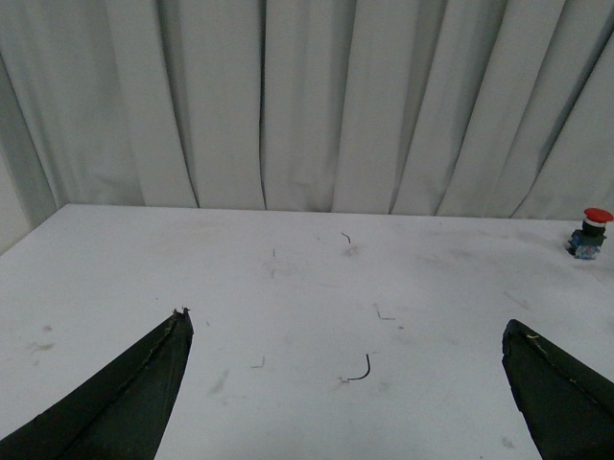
estimated depth of the surface at (561, 258) - 605 mm
measured depth of the surface at (189, 293) - 510 mm
the surface at (570, 243) vs the surface at (273, 337) nearer - The surface at (273, 337)
